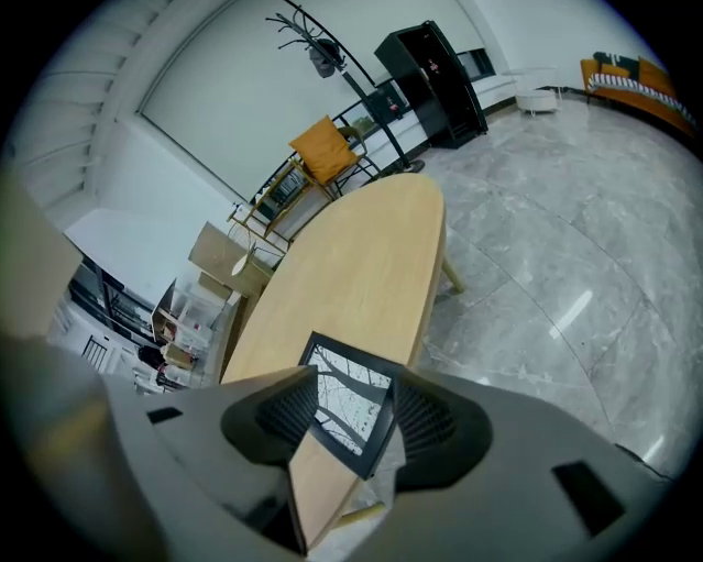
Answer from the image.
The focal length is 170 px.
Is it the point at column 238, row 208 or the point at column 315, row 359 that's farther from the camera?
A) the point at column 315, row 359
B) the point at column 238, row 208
B)
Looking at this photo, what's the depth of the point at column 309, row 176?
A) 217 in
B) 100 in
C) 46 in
C)
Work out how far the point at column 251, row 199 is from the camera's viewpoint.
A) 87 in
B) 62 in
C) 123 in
B)
